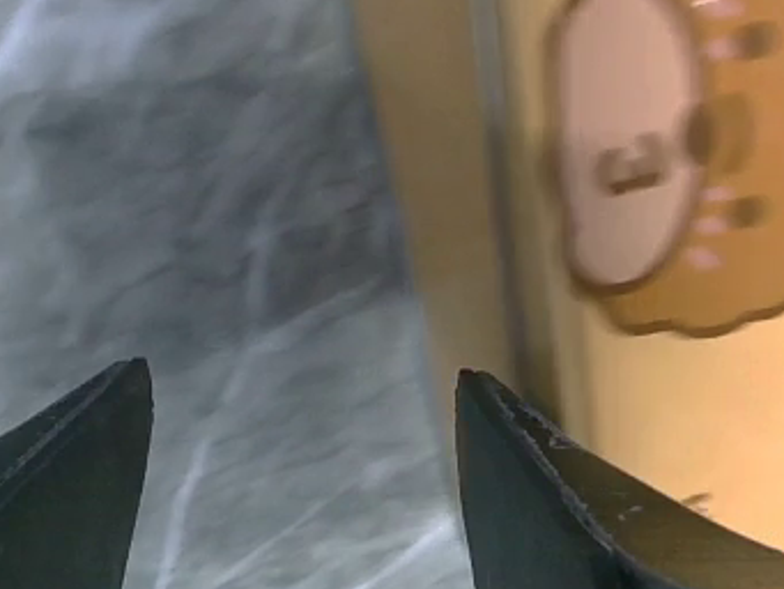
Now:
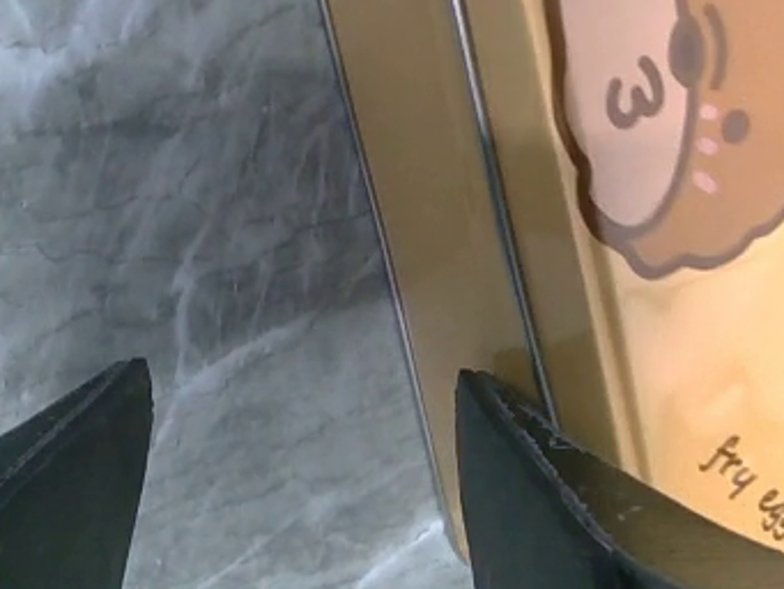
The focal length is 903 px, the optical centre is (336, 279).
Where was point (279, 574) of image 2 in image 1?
[334, 539]
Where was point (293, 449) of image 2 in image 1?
[354, 413]
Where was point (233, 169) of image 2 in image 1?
[313, 129]
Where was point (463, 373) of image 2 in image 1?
on the gripper
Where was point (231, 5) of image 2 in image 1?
out of view
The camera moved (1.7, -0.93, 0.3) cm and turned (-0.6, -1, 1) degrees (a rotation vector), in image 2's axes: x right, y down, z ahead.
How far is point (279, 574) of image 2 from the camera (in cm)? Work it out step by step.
Match in image 1: (334, 539)
Lens distortion: small
Without the rotation = (334, 539) rotated by (0.6, 1, -1) degrees = (354, 529)
Parallax in x = 354 - 279 = 75 px
Pixels from centre = 354 - 336 = 18 px
Depth = (focal length · move right - pixels from centre · move ahead) / parallax = (903 · 1.7 - 18 · 0.3) / 75 = (1535.1 - 5.4) / 75 = 1529.7 / 75 = 20.4 cm
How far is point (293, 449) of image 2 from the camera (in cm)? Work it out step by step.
Match in image 1: (354, 413)
Lens distortion: small
Without the rotation = (354, 413) rotated by (0.6, 1, -1) degrees = (372, 403)
Parallax in x = 372 - 293 = 79 px
Pixels from centre = 372 - 336 = 36 px
Depth = (focal length · move right - pixels from centre · move ahead) / parallax = (903 · 1.7 - 36 · 0.3) / 79 = (1535.1 - 10.8) / 79 = 1524.3 / 79 = 19.3 cm
